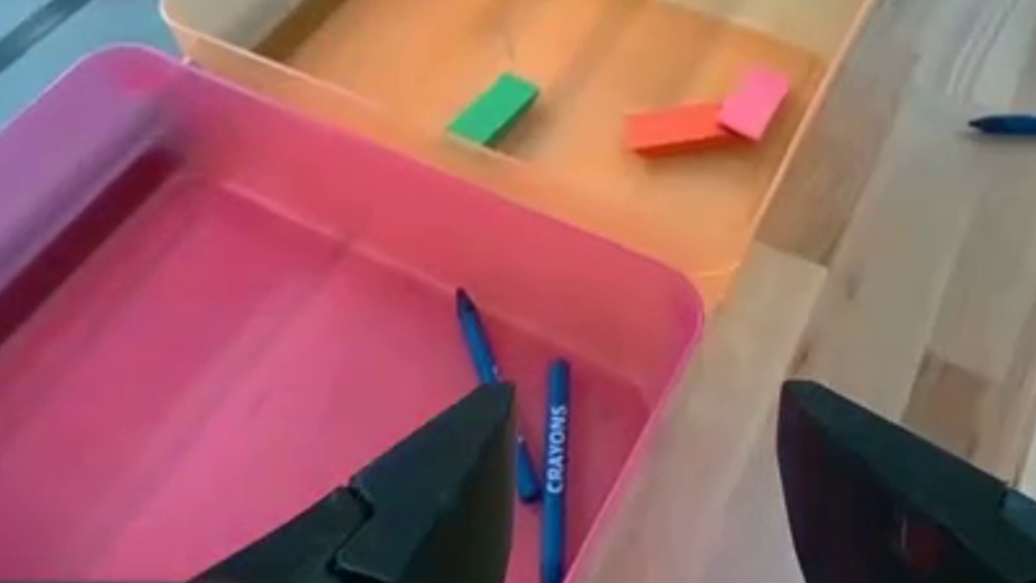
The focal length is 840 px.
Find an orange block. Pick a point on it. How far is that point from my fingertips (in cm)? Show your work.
Where the fingertips would meet: pixel (664, 424), depth ≈ 11.0 cm
Orange block: pixel (679, 128), depth ≈ 36.5 cm
Ahead = object depth - fingertip depth = 36.5 - 11.0 = 25.5 cm
Right of the fingertips ≈ 3.1 cm
Down from the fingertips ≈ -8.4 cm
Total distance = √(ahead² + right² + down²) = √(25.5² + 3.1² + (-8.4)²) = 27.0 cm
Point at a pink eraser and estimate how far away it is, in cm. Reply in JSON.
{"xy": [754, 99], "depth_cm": 36.9}
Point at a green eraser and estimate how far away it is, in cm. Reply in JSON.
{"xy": [503, 102], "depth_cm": 37.4}
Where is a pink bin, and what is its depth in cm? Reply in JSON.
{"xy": [133, 338], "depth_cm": 32.2}
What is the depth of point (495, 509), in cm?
9.1
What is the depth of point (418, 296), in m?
0.330
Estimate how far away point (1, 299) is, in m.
0.317
